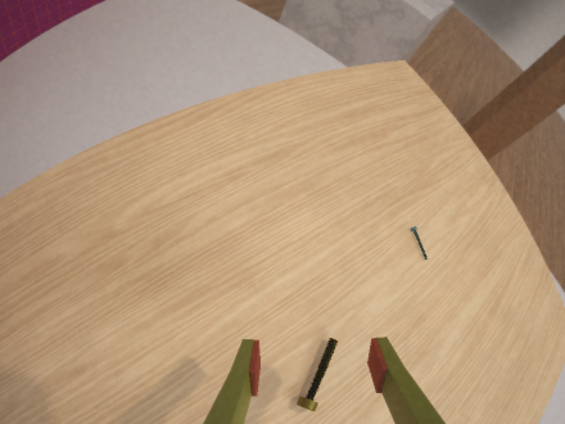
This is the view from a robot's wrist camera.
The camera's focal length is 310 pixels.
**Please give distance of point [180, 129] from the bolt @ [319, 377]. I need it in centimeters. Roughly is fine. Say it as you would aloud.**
eighteen centimetres

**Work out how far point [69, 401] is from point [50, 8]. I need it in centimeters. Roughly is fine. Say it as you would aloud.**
forty-seven centimetres

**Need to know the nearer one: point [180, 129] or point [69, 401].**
point [69, 401]

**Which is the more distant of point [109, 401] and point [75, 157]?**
point [75, 157]

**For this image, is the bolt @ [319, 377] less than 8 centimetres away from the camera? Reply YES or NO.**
NO

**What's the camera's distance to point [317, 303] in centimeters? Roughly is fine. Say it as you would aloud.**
eighteen centimetres

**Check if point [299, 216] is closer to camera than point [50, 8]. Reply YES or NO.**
YES

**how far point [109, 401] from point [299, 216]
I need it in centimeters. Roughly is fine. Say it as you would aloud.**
sixteen centimetres

